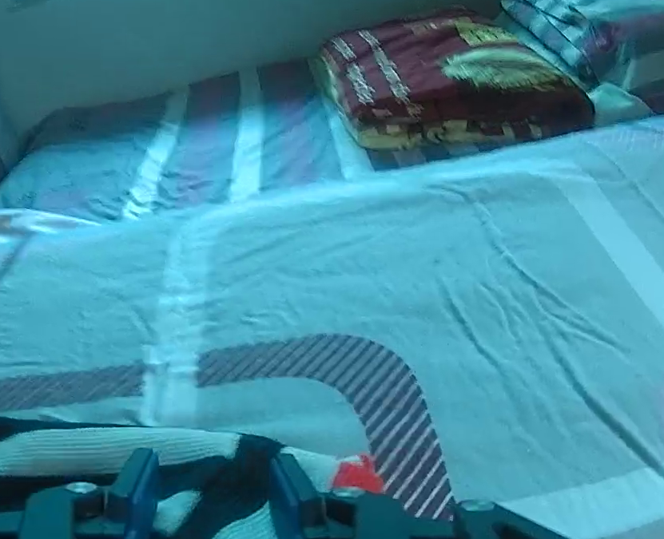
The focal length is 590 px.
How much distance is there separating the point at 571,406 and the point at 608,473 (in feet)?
0.110

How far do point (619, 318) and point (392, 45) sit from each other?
3.759 ft

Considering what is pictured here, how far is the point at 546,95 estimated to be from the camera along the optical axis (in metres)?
1.083

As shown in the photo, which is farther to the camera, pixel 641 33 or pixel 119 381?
pixel 641 33

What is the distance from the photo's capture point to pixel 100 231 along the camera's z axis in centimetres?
37.3

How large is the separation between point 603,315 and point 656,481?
91 millimetres

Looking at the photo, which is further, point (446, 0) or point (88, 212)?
point (446, 0)

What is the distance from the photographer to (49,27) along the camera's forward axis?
61.32 inches

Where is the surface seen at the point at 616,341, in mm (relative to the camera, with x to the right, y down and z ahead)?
(128, 28, 242)

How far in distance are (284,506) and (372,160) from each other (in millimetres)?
1030

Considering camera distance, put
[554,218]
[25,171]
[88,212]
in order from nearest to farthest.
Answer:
[554,218], [88,212], [25,171]

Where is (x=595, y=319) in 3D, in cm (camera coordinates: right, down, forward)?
(12.3, 2.0, 25.5)

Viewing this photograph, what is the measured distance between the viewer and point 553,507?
0.595 ft

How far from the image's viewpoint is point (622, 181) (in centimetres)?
34.4

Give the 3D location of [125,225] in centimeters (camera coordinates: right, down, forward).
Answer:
(-13.5, -3.1, 37.7)

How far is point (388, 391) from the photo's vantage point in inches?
9.21

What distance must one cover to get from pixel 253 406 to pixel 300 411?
0.065 ft

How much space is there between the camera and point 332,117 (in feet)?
4.327

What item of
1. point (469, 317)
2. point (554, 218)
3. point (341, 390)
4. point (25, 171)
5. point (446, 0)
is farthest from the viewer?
point (446, 0)

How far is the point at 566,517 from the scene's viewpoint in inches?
6.98

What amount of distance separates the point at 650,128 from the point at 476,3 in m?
1.507

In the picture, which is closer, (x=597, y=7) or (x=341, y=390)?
(x=341, y=390)

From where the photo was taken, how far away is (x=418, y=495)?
0.192 meters
